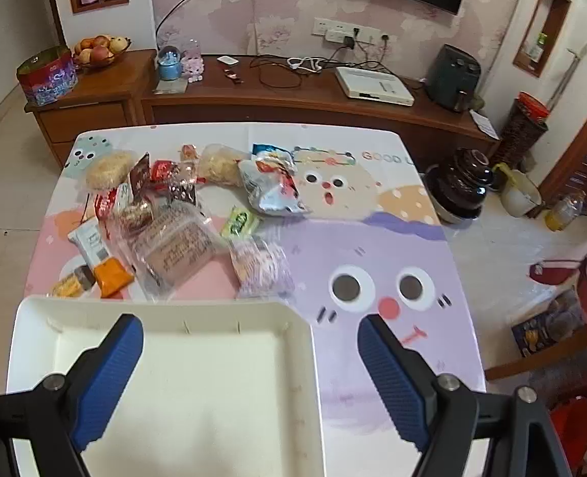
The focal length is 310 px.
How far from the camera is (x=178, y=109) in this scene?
1.129 m

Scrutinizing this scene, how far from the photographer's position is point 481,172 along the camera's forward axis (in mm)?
1216

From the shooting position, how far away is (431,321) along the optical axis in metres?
0.400

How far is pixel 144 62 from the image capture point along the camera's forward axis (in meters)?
1.013

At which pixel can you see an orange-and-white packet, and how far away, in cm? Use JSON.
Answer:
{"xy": [101, 258], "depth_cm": 35.2}

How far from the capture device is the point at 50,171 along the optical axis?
121.4cm

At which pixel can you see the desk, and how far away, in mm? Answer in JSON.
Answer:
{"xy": [392, 249], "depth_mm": 454}

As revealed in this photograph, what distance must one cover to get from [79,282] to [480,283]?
4.926 ft

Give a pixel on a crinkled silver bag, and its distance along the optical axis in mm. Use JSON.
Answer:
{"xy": [275, 187], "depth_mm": 398}

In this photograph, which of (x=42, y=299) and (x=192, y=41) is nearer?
(x=42, y=299)

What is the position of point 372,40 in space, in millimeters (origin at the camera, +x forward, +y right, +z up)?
(1284, 427, 966)

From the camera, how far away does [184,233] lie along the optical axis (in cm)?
36.1

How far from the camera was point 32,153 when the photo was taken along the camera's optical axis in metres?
1.264

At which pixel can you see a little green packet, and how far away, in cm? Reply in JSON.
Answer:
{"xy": [242, 221], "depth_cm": 41.9}

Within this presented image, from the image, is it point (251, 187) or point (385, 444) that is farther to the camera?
point (251, 187)

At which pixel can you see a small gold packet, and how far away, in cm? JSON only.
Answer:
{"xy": [71, 283], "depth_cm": 32.7}

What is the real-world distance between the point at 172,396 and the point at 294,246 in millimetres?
251

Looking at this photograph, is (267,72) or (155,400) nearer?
(155,400)

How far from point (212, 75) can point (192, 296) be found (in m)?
1.155

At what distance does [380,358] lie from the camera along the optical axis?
97 millimetres

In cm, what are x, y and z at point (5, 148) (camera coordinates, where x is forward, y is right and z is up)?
(126.2, -177.6, 57.2)

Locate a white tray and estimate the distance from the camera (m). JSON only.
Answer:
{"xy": [167, 416], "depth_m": 0.283}

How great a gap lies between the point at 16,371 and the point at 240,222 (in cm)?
34.2
